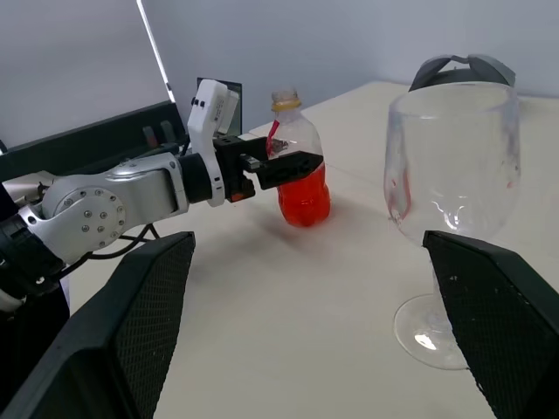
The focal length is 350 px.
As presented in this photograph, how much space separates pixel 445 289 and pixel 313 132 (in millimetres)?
285

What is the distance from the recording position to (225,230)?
43.2 cm

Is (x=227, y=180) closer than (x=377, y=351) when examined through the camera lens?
No

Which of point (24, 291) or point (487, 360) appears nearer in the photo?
point (487, 360)

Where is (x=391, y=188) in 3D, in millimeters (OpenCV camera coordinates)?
(62, -12, 182)

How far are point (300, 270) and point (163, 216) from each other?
14.4 cm

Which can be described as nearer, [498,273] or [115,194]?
[498,273]

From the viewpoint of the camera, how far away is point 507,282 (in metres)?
0.07

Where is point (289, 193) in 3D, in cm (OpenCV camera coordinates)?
(1.7, -1.9, 37.8)

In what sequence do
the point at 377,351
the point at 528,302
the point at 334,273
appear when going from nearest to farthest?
the point at 528,302 < the point at 377,351 < the point at 334,273

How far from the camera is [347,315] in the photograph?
0.29 metres

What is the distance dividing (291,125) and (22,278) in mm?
270

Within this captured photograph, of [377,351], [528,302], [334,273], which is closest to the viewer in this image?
[528,302]

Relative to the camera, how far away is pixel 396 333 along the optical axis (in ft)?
0.86

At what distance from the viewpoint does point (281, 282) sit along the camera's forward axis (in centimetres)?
33.6

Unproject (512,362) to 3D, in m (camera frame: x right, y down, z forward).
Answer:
(0.047, 0.030, 0.067)

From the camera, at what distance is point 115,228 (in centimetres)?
30.1

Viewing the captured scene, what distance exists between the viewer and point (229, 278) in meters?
0.36

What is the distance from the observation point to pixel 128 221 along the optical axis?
0.31 metres

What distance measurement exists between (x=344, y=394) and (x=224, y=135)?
0.24 meters

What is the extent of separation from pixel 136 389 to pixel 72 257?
0.878 feet

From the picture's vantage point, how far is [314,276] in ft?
1.10

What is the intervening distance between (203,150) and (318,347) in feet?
0.65
